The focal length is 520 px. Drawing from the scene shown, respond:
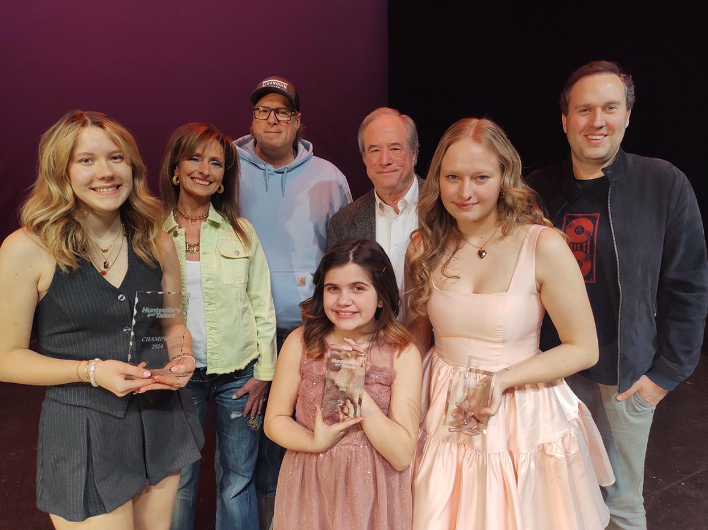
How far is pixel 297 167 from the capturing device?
2.52m

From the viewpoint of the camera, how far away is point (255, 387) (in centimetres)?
210

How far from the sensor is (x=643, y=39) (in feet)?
13.4

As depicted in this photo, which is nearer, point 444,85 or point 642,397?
point 642,397

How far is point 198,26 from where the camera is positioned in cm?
397

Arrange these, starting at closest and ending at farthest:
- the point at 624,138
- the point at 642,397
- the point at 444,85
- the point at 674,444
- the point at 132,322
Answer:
1. the point at 132,322
2. the point at 642,397
3. the point at 674,444
4. the point at 624,138
5. the point at 444,85

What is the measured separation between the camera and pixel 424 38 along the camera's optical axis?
5348mm

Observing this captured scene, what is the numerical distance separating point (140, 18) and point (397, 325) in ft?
10.7

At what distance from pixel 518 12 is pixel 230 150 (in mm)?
3706

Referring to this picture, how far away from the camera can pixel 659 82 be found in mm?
4168

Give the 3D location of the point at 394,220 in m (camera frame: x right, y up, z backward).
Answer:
(0.18, 0.20, -2.34)

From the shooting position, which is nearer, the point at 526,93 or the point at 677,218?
the point at 677,218

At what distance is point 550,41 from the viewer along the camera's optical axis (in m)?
4.53

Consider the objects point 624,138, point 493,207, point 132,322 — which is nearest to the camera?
point 132,322

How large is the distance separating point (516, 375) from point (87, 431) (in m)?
1.25

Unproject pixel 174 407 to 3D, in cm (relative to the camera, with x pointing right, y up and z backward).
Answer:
(-56, -45, -164)

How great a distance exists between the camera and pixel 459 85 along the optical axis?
5.27m

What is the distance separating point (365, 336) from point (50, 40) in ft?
10.7

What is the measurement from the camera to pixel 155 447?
5.15 ft

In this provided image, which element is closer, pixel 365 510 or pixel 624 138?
pixel 365 510

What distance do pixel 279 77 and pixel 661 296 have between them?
1.93m

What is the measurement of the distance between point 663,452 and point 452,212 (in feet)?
9.14

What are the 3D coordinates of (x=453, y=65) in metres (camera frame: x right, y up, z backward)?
(1.00, 2.02, -5.26)
